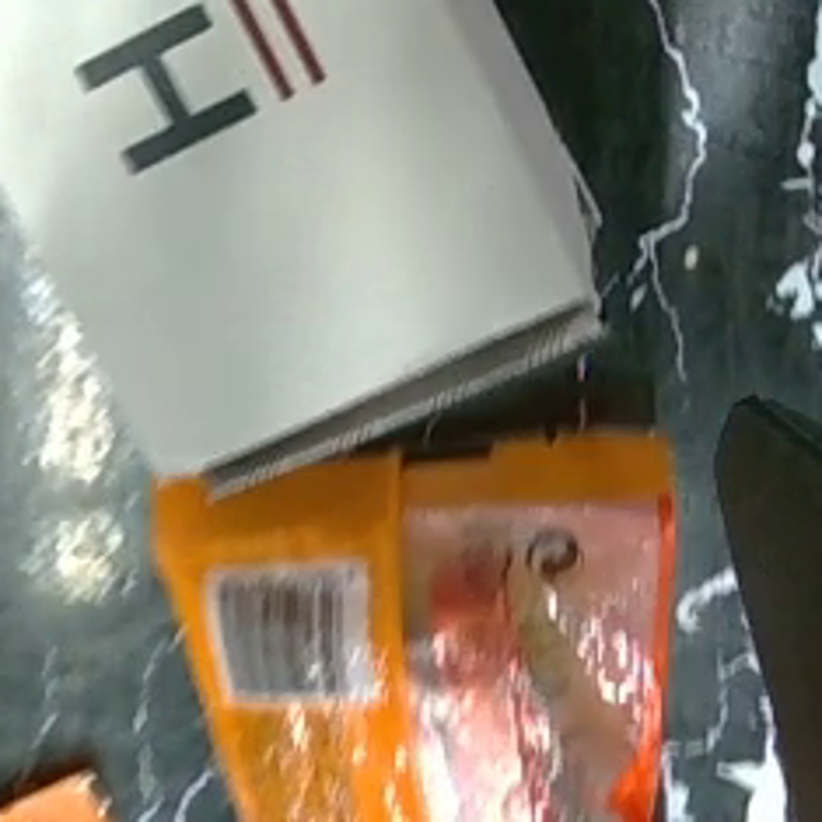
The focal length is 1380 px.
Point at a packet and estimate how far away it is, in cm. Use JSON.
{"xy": [421, 641], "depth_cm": 18.0}
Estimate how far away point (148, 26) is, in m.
0.150
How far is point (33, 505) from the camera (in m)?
0.205
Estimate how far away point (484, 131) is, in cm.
14.9
